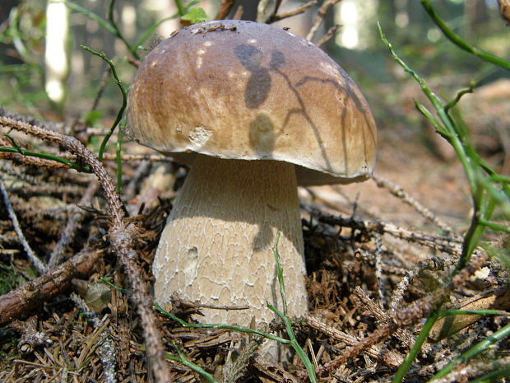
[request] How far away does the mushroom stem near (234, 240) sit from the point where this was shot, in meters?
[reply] 0.178 m
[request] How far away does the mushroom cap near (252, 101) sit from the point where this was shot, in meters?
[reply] 0.151 m
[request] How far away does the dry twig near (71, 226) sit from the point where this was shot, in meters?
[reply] 0.204 m
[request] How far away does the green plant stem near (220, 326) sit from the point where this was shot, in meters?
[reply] 0.143 m
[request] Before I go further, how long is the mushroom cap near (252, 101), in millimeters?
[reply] 88 mm
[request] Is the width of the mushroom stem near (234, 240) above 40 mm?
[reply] Yes
